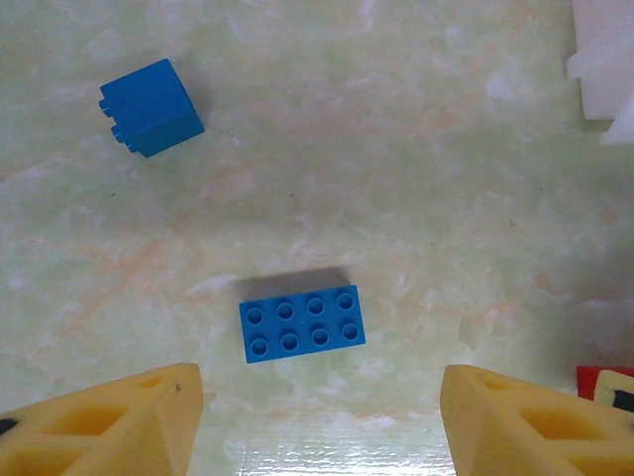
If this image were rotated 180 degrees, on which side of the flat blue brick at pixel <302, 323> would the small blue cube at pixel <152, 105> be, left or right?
right
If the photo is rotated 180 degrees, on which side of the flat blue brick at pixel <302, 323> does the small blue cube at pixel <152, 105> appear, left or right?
right
